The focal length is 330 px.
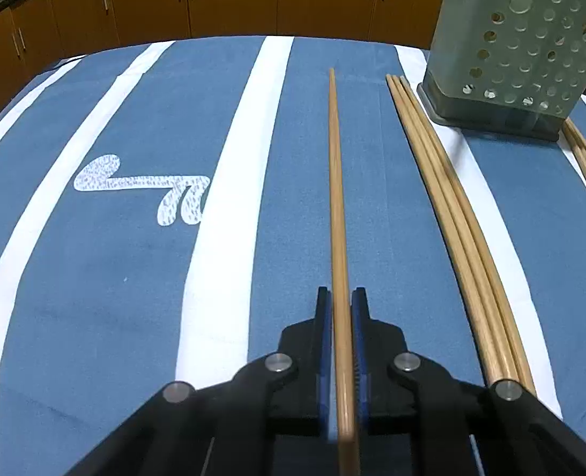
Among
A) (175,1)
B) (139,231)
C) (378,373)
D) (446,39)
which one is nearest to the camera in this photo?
(378,373)

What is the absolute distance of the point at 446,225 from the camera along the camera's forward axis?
150 millimetres

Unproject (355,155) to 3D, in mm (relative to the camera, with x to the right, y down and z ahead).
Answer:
(36, -48, 185)

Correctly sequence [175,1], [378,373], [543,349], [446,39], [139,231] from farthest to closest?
[175,1] → [446,39] → [139,231] → [543,349] → [378,373]

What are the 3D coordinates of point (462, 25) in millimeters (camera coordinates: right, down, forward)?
(98, -129, 149)

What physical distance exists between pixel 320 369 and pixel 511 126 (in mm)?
234

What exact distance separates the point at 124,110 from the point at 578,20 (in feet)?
1.098

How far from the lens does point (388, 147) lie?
0.190 m

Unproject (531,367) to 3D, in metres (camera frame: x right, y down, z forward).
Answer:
(0.101, 0.059, 0.108)

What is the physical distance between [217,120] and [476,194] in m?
0.170

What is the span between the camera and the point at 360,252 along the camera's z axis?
146mm

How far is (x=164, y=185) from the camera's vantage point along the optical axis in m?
0.171

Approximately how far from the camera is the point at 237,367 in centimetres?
11.7

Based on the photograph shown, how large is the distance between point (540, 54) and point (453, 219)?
139 millimetres

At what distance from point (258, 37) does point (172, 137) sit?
0.561ft

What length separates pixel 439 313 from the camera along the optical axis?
0.127 metres

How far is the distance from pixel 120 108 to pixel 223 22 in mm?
1219

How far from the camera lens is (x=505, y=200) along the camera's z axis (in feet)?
0.540

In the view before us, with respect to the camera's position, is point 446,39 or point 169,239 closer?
point 169,239

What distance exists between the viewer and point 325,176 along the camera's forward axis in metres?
0.174

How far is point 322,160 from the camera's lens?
0.182m

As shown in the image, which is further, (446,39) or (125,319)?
(446,39)

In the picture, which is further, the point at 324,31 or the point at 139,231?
the point at 324,31
